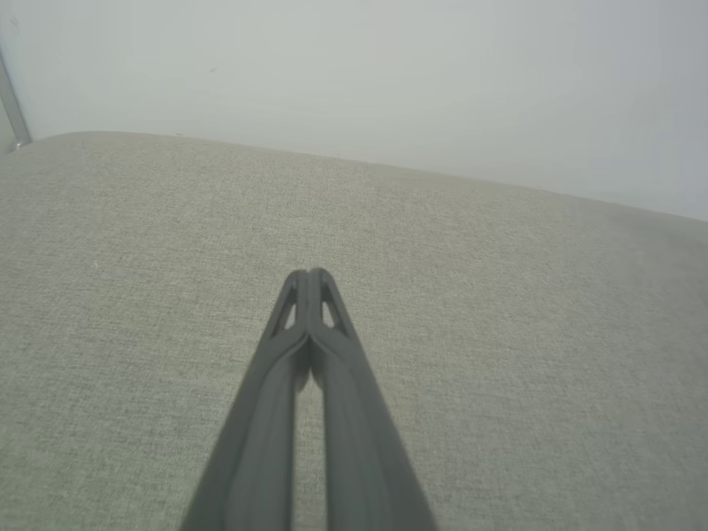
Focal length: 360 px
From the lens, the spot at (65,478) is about 14.7 centimeters away.
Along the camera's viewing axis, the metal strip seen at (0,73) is 52.1 centimeters out.
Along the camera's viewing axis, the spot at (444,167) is 64.4 centimeters out.
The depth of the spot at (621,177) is 66.1 centimeters.
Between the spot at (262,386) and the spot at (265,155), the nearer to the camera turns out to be the spot at (262,386).
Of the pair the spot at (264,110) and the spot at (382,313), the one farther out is the spot at (264,110).
